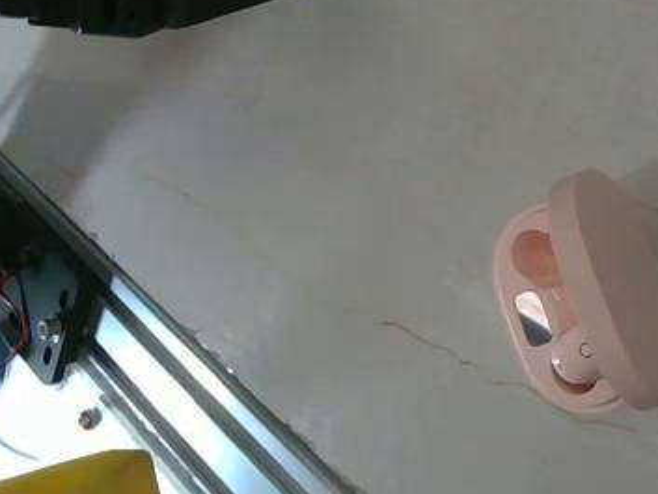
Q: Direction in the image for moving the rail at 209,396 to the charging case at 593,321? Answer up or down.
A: Up.
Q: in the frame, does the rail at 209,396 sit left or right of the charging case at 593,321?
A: Left.
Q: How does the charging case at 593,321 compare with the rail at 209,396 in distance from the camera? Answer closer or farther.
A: Closer.
